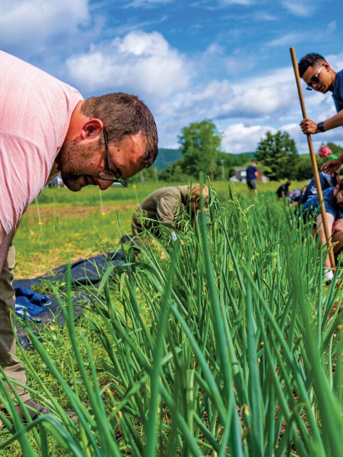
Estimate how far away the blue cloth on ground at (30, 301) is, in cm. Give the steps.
Edge pixels: (15, 301), (51, 301)
Physical size ≈ 24.9 cm
Size in pixels = 51 - 15 = 36 px
Focal length ≈ 460 px
Distance from the camera = focal length · physical size / size in pixels = 460 · 24.9 / 36 = 318.2 cm
